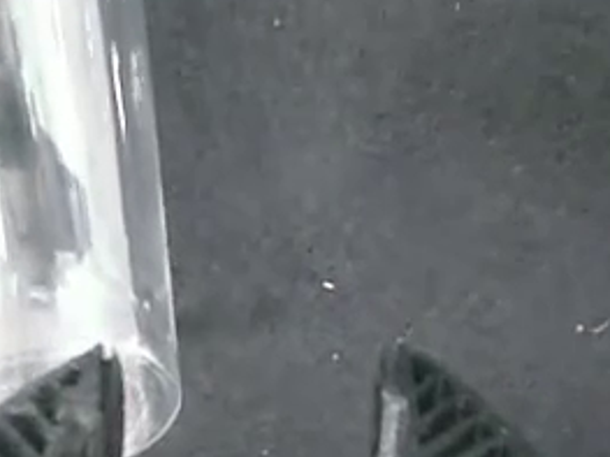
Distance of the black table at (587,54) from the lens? The black table at (587,54) sits about 0.176m away.
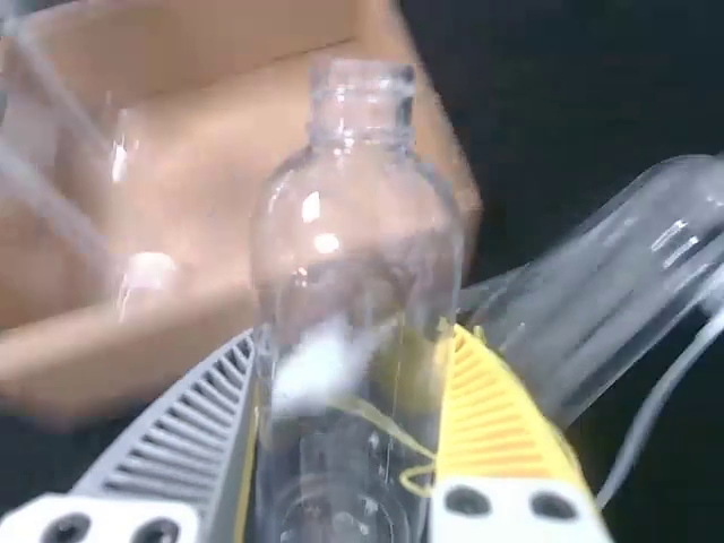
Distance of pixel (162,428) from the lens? Pixel (162,428) sits about 0.091m away.
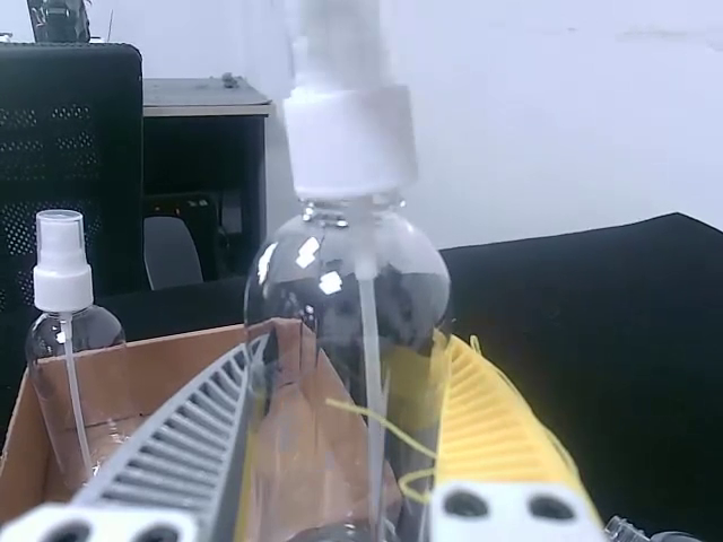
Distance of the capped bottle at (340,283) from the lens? The capped bottle at (340,283) sits about 0.093m away.
